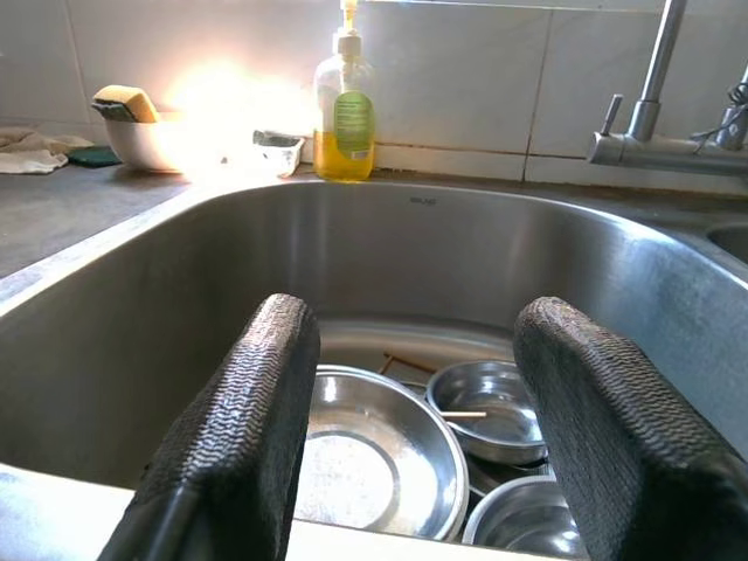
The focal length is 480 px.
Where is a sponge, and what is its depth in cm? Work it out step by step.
Location: (129, 104)
Endpoints: (125, 121), (127, 87)
Size in the image = √((127 - 125)² + (121 - 87)²) = 34 px
True size ≈ 3.6 cm
Depth = focal length · true size / size in the image = 480 · 3.6 / 34 = 50.8 cm
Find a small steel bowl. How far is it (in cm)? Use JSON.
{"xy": [489, 386], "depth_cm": 48.7}
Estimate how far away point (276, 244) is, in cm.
52.7
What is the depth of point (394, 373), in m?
0.547
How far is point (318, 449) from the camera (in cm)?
37.8
